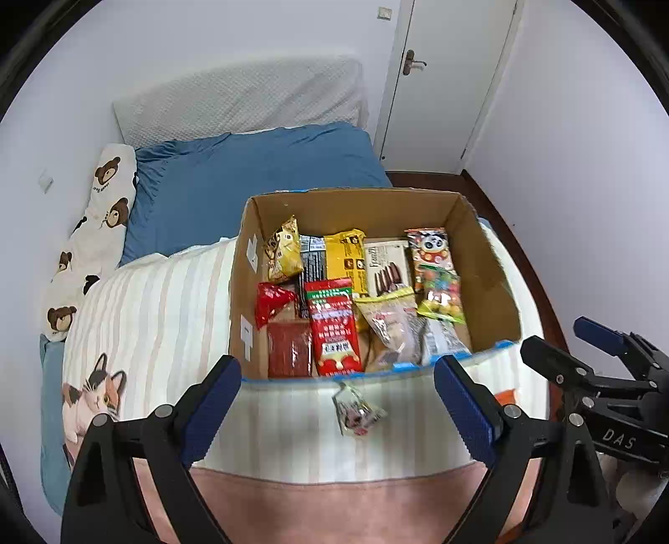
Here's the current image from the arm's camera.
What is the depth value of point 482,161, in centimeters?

168.7 centimeters

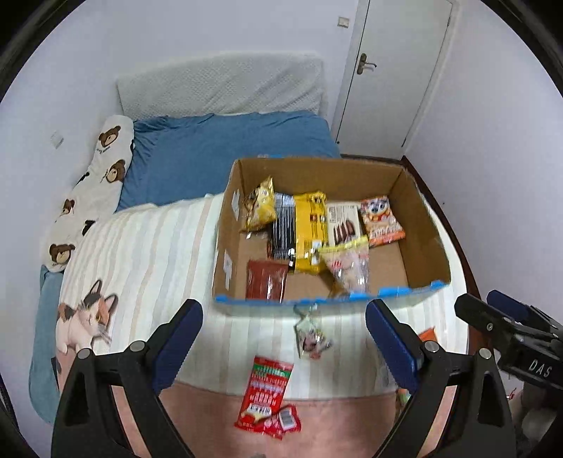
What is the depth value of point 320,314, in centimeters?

30.1 centimeters

